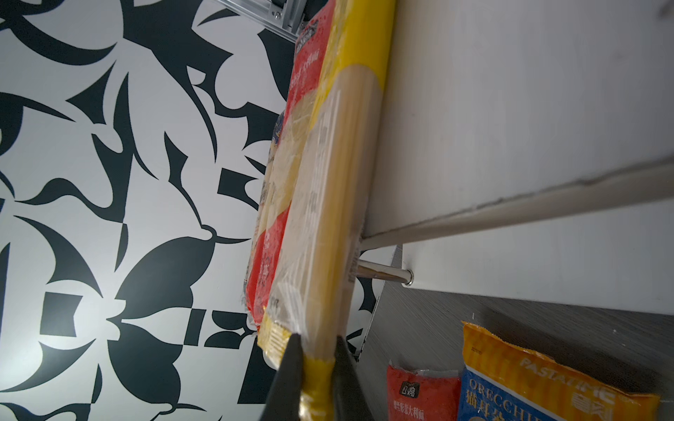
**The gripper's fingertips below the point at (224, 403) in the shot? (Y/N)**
N.

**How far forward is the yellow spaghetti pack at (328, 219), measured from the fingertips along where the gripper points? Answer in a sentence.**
The along-axis distance from the fingertips to the yellow spaghetti pack at (328, 219) works out to 1.4 cm.

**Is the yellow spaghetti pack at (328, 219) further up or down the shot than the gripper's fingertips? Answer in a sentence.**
In the shot, the yellow spaghetti pack at (328, 219) appears further up.

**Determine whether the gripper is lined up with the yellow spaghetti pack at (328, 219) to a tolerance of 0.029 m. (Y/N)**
N

